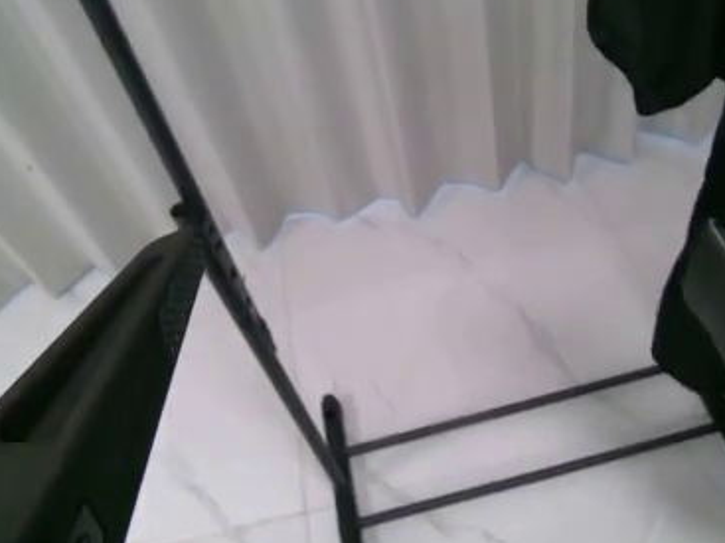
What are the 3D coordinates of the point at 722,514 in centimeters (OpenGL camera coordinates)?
(60.6, -40.9, -105.7)

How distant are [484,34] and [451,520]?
37.96 inches

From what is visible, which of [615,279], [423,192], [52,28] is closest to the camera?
[52,28]

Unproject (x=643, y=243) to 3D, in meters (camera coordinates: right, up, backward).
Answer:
(0.648, 0.064, -1.456)

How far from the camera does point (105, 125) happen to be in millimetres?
1391

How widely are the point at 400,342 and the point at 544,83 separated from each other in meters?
0.689

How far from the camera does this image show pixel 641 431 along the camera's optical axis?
1.174 m

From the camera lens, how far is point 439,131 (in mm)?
1586

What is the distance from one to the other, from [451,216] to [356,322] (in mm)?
383

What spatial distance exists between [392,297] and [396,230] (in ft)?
0.701

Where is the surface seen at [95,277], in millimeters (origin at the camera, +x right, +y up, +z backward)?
(-680, -15, -1693)

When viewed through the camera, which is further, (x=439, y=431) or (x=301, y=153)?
(x=301, y=153)

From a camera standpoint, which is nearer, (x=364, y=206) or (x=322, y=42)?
(x=322, y=42)

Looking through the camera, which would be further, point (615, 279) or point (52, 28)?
point (615, 279)

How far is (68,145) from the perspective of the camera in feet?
4.691

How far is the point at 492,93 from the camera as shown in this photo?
1.445 m

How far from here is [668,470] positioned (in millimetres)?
1119

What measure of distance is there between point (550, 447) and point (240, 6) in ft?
3.414

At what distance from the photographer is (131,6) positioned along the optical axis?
4.013 ft

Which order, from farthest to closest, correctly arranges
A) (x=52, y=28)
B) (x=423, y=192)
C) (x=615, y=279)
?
(x=423, y=192), (x=615, y=279), (x=52, y=28)

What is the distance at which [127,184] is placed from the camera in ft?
5.021

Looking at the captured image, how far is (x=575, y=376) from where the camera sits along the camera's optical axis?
1271 mm

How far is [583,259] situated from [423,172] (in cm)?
44.8
